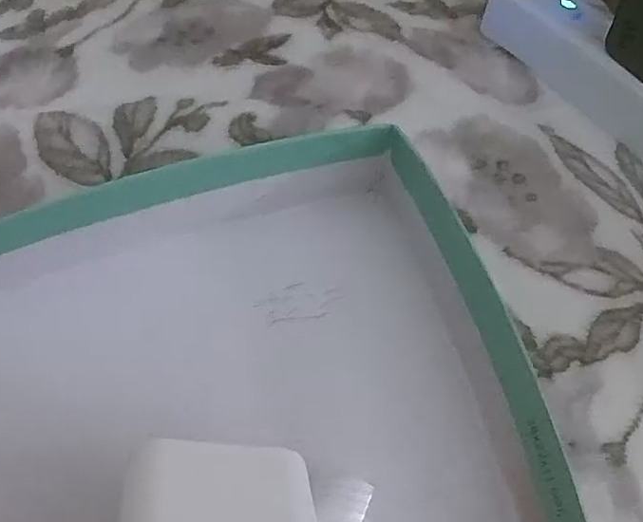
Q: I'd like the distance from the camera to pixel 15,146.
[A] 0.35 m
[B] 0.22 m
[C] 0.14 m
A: [B]
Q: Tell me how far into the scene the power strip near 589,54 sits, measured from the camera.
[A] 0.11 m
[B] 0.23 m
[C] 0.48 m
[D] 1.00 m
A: [B]
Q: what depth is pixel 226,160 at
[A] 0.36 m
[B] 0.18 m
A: [B]
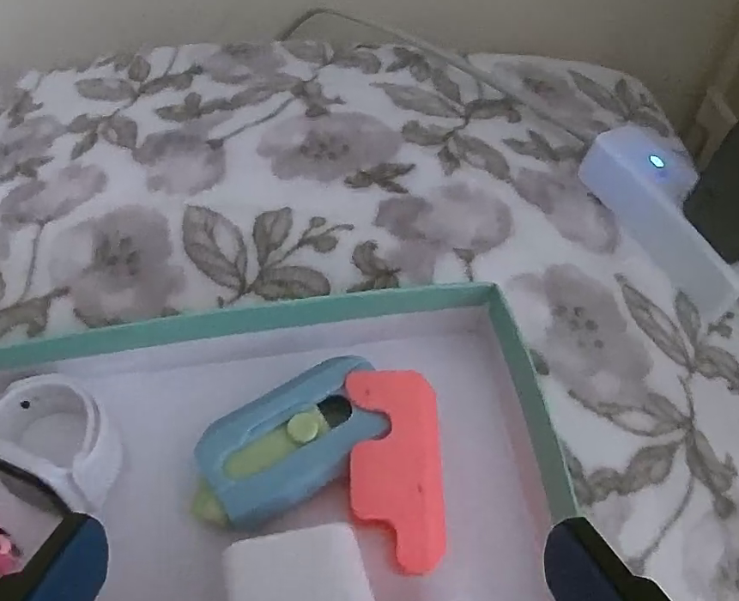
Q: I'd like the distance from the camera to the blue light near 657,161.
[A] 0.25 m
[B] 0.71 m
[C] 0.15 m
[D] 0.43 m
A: [A]
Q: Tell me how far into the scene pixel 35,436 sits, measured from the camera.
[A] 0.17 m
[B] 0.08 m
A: [A]
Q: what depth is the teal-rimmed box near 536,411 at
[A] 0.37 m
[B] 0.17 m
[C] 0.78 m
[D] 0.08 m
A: [B]
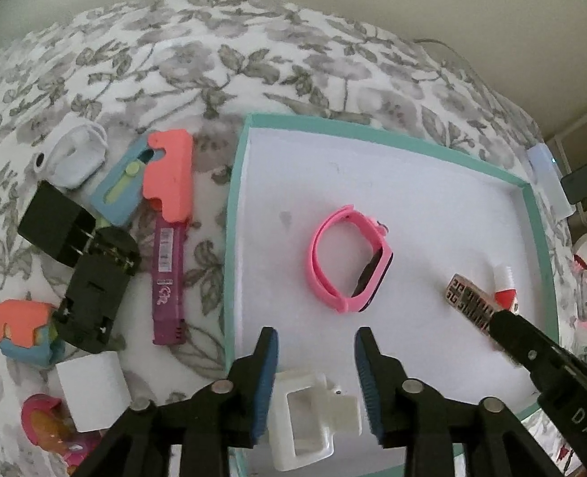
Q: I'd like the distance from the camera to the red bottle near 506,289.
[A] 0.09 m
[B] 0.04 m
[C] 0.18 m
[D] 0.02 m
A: [C]
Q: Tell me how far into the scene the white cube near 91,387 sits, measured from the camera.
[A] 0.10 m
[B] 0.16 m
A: [A]
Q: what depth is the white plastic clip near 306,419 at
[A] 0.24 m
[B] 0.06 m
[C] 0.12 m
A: [C]
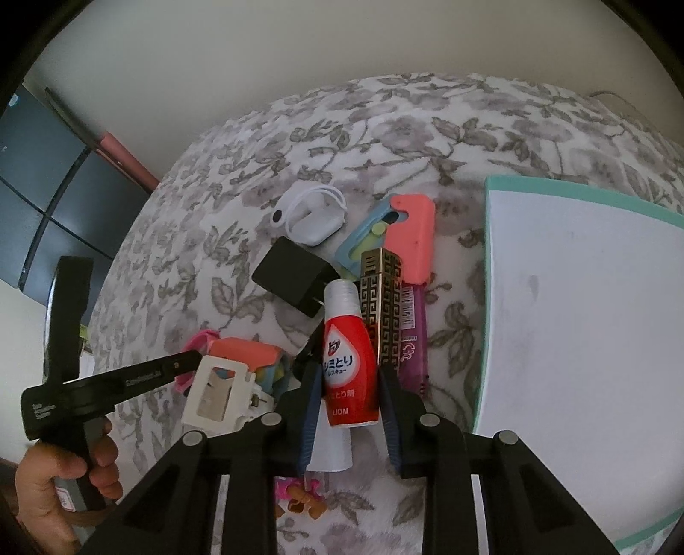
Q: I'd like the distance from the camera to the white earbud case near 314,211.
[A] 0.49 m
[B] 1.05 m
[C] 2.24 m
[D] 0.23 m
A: [D]
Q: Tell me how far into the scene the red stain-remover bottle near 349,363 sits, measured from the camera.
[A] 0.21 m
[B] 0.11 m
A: [B]
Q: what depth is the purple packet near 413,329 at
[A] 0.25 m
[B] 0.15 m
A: [B]
